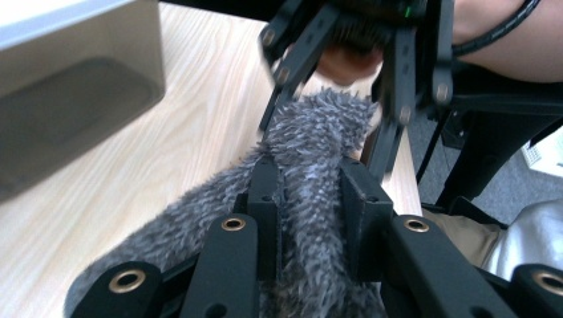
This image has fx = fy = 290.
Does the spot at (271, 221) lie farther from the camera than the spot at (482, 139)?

Nope.

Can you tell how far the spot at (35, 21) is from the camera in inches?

6.5 in.

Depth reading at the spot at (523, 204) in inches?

43.5 in.

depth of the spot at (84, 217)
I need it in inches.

9.0 in.

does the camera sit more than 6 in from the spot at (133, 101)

Yep.

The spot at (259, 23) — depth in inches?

17.7 in.

